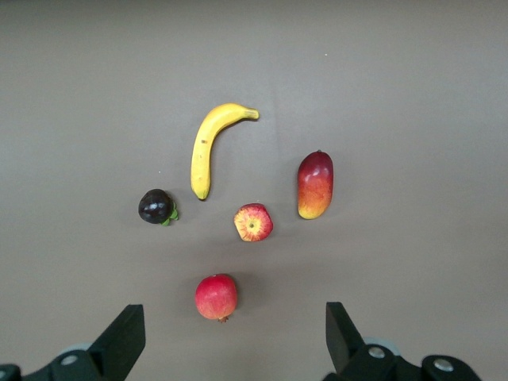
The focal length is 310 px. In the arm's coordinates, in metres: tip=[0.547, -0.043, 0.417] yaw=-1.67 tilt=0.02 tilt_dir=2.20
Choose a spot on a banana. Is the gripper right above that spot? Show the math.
Banana: pixel (226, 114)
Where the gripper would land: (253, 209)
Offset right in the picture ~ -0.043 m
Offset up in the picture ~ 0.163 m
Picture right, in the arm's axes = (cos(yaw), sin(yaw)) = (cos(-1.67), sin(-1.67)) = (-0.099, -0.995)
Picture up, in the arm's axes = (-sin(yaw), cos(yaw)) = (0.995, -0.099)
Move = offset right * picture right + offset up * picture up = -0.043 * (-0.099, -0.995) + 0.163 * (0.995, -0.099) = (0.166, 0.027) m
Goal = tip + move = (0.547, -0.043) + (0.166, 0.027) = (0.713, -0.016) m
Length of the move = sqrt(0.166**2 + 0.027**2) = 0.168 m
Lined up (within 0.02 m)? 0.168 >= 0.02, so no
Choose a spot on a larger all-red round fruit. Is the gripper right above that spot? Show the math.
Larger all-red round fruit: pixel (216, 297)
Where the gripper would land: (253, 209)
Offset right in the picture ~ -0.067 m
Offset up in the picture ~ -0.153 m
Picture right, in the arm's axes = (cos(yaw), sin(yaw)) = (cos(-1.67), sin(-1.67)) = (-0.099, -0.995)
Picture up, in the arm's axes = (-sin(yaw), cos(yaw)) = (0.995, -0.099)
Move = offset right * picture right + offset up * picture up = -0.067 * (-0.099, -0.995) + (-0.153) * (0.995, -0.099) = (-0.146, 0.082) m
Goal = tip + move = (0.547, -0.043) + (-0.146, 0.082) = (0.401, 0.039) m
Length of the move = sqrt((-0.146)**2 + 0.082**2) = 0.167 m
Lined up (within 0.02 m)? 0.167 >= 0.02, so no
